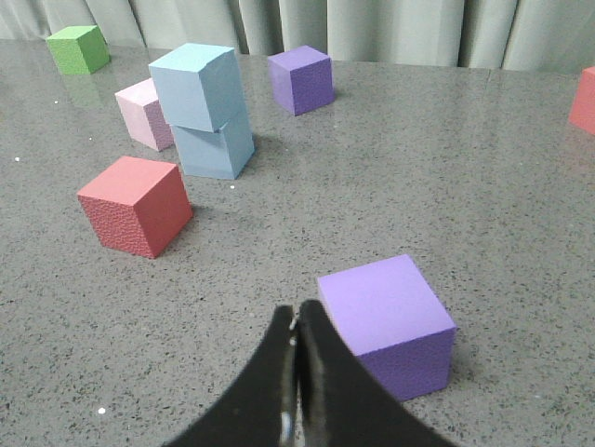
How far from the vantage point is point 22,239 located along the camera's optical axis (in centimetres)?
44.1

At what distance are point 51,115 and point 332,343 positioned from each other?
2.246 feet

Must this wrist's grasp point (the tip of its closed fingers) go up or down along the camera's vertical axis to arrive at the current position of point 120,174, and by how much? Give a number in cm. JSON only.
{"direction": "up", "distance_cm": 6.5}

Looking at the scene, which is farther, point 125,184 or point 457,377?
point 125,184

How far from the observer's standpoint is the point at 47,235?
1.456ft

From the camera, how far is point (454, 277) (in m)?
0.352

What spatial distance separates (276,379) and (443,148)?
455 mm

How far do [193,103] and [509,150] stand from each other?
12.67 inches

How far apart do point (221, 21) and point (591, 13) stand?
52.9 centimetres

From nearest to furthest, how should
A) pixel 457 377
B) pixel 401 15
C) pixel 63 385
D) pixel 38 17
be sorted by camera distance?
pixel 457 377, pixel 63 385, pixel 401 15, pixel 38 17

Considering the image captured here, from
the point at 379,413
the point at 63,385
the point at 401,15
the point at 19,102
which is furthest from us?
the point at 19,102

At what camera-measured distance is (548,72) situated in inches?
24.63

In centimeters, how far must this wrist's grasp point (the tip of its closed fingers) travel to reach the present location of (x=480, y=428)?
20.1

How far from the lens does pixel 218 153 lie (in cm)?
46.8

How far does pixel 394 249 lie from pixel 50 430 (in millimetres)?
275

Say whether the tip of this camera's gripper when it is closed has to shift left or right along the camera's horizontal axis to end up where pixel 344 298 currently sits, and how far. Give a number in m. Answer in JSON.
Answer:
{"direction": "right", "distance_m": 0.026}

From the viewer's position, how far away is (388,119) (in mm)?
554

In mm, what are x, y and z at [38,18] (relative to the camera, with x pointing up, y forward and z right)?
(392, 930, -516)

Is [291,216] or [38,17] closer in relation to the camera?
[291,216]

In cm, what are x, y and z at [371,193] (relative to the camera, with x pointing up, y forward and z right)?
(1.9, 44.4, 7.5)

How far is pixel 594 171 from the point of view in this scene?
1.427 feet

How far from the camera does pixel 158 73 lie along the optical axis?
42.6 cm

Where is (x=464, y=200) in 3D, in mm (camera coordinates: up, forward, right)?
(11, 421, 155)

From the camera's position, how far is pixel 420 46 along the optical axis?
666 mm

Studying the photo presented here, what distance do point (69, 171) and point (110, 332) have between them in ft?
0.863

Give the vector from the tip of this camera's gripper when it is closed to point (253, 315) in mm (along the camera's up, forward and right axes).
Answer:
(-44, 226, -34)

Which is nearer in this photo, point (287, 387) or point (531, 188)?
point (287, 387)
